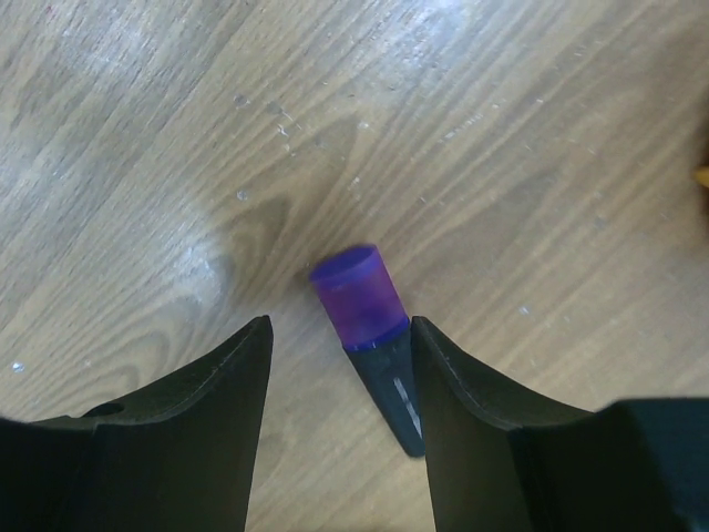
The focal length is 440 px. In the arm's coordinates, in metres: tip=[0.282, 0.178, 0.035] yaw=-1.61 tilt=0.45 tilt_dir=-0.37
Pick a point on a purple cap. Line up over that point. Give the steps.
Purple cap: pixel (371, 323)
Where the gripper would land: (337, 315)
Error right in the image ≈ 0.011 m
Error up in the image ≈ -0.003 m
Image right, in the arm's axes = (cos(yaw), sin(yaw)) = (cos(-1.61), sin(-1.61)) = (-0.039, -0.999)
Image up, in the arm's axes = (-sin(yaw), cos(yaw)) = (0.999, -0.039)
Move = error right × image right + error up × image up = 0.011 × (-0.039, -0.999) + (-0.003) × (0.999, -0.039) = (-0.003, -0.011) m
New position = tip + move = (0.282, 0.178) + (-0.003, -0.011) = (0.279, 0.167) m
Length of the move = √((-0.003)² + (-0.011)²) = 0.011 m
Lined up to begin with (within 0.02 m)? 0.011 < 0.02, so yes
